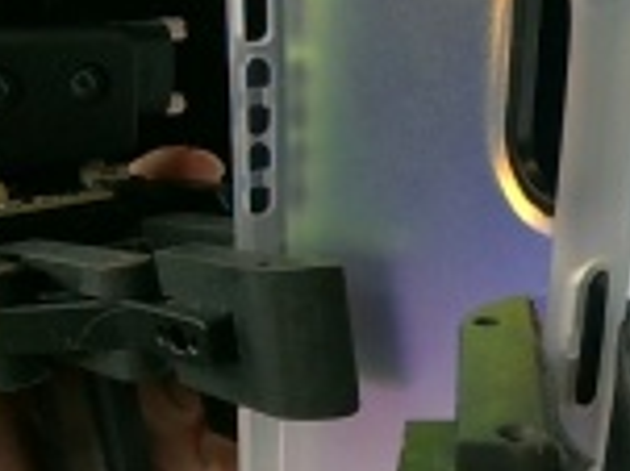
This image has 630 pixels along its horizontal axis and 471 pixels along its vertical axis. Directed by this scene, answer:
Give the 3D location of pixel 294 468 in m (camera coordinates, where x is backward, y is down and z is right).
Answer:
(-0.187, 0.048, -0.004)

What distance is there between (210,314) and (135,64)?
104 mm

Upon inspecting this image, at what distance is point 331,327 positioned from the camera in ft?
0.541

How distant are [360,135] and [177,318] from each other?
0.050 metres

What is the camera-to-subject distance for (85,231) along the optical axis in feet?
0.769

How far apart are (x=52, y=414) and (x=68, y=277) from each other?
5.5 cm

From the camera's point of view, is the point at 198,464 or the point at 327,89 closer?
the point at 327,89

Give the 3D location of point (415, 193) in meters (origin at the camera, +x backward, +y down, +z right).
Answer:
(-0.155, -0.007, 0.017)

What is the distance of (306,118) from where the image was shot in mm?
170

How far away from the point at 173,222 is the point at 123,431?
5.1cm

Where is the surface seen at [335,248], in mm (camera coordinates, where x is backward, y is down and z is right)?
(-175, 3, 5)

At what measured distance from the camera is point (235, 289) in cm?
16.9

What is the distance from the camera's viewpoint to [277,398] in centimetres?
16.4

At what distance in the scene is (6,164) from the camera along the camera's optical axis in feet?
0.805

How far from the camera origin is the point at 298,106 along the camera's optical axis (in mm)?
171

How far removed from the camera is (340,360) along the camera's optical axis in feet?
0.547

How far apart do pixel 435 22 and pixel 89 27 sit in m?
0.137

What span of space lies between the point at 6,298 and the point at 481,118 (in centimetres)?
11.5

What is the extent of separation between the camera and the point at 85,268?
19.5 centimetres
